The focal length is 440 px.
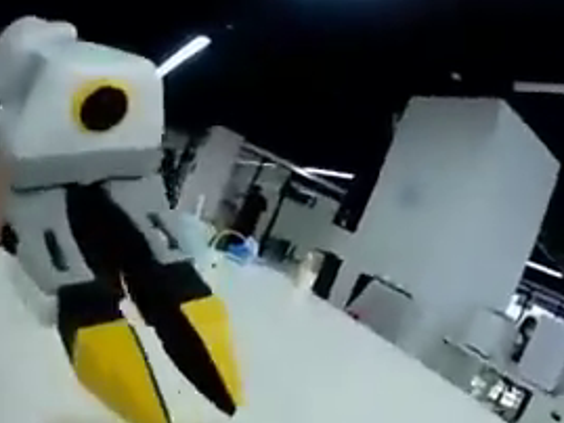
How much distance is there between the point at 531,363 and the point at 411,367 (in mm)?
1509

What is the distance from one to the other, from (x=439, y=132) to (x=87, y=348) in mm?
3705

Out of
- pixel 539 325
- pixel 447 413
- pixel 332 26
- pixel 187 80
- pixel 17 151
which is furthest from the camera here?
pixel 187 80

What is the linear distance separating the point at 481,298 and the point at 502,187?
0.872 meters

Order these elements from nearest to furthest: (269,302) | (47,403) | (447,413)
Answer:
(47,403), (447,413), (269,302)

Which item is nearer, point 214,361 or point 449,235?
point 214,361

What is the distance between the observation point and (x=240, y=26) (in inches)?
161.89

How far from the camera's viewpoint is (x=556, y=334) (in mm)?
2150

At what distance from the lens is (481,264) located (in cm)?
310.7

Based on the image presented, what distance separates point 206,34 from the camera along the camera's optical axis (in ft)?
14.705

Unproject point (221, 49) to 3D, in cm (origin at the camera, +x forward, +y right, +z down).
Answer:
(469.4, -61.6, -185.0)

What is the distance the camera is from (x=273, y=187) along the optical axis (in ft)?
18.905

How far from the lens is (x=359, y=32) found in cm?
346.3

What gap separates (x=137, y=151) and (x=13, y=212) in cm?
6.6

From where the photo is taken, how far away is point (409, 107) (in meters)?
3.923

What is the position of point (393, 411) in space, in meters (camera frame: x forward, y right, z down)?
(0.722, 0.209, 0.349)

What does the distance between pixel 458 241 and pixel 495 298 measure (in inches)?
27.90

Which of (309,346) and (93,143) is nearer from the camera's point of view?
(93,143)

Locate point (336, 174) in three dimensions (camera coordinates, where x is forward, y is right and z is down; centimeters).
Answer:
(539.4, 66.3, -46.3)

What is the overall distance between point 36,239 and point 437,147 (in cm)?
361.3

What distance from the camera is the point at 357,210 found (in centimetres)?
449.8

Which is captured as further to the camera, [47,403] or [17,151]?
[47,403]

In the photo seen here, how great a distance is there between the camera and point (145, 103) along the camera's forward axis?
19.5cm
